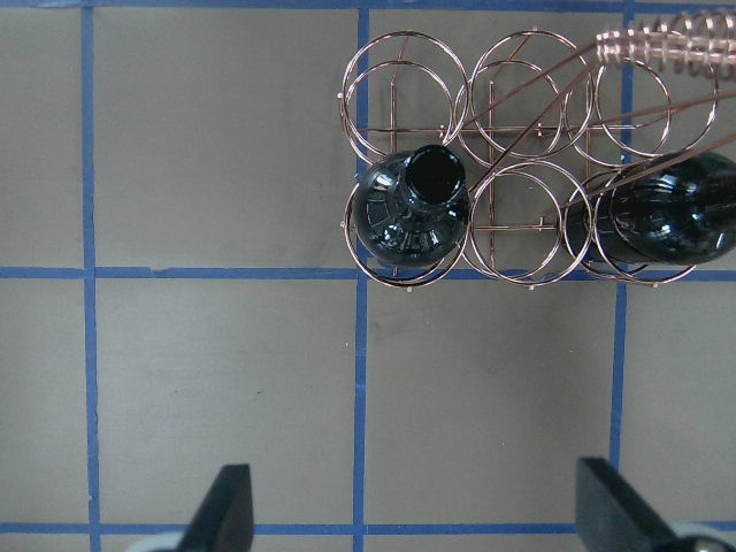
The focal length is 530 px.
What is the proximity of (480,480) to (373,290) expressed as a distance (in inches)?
8.02

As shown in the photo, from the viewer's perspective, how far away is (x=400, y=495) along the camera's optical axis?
0.494 metres

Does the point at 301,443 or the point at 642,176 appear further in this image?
the point at 301,443

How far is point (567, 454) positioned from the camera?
0.495m

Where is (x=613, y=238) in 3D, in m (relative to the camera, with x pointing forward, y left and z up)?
(0.363, -0.163, 0.023)

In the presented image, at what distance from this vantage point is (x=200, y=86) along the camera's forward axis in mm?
470

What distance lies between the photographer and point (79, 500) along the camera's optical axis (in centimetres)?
49.0

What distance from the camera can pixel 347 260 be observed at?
1.579 ft

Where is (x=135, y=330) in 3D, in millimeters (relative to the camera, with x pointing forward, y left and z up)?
(482, 217, -53)

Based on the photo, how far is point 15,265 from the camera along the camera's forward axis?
47.6 cm

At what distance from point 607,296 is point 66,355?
1.630 ft

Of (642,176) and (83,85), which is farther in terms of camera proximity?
(83,85)

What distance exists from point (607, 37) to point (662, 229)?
0.190 meters

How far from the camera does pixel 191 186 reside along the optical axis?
0.475 meters

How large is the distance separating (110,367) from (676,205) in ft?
1.538

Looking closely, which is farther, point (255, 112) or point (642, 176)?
point (255, 112)

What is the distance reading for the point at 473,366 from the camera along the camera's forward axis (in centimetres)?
48.8
